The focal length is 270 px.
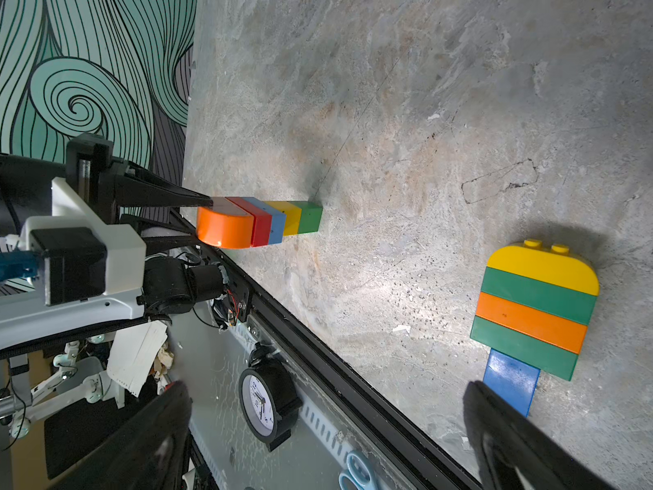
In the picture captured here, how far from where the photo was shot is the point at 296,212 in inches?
13.16

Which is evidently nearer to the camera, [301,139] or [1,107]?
[301,139]

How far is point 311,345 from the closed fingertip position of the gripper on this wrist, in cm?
31.7

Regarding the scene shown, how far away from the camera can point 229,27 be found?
0.487 meters

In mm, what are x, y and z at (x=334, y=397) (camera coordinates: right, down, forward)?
(11, 189, 370)

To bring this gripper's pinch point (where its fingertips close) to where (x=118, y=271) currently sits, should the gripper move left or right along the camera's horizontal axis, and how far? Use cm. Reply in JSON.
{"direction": "left", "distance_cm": 11.9}

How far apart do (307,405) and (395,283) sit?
23.2 cm

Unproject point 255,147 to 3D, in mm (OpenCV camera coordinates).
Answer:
(-118, -153, 458)

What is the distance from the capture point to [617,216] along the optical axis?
0.191 m

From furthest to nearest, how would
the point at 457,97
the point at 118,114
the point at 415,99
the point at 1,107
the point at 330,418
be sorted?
the point at 118,114, the point at 1,107, the point at 330,418, the point at 415,99, the point at 457,97

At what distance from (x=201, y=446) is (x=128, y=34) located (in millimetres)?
885

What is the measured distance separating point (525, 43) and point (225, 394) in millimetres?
678

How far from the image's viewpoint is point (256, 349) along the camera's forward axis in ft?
1.525

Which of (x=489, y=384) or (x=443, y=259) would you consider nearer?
(x=489, y=384)

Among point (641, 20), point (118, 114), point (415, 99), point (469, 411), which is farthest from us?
point (118, 114)

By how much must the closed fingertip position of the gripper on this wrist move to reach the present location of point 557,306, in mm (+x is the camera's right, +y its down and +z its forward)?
(158, -11, 95)

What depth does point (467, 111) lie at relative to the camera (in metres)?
0.246

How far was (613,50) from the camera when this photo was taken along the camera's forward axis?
7.34 inches

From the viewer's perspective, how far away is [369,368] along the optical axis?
335 mm

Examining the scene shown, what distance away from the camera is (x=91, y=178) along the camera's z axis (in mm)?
198

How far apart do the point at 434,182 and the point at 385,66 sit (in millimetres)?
132

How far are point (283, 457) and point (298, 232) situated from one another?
35.8 cm

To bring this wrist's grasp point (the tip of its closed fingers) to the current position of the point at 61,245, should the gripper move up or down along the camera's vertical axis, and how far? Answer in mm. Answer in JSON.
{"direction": "up", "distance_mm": 49}

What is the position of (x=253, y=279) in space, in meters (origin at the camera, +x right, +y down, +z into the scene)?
(-0.128, 0.057, 0.486)

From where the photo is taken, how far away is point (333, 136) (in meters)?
0.347

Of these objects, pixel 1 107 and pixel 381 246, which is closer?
pixel 381 246

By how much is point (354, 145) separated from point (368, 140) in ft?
0.065
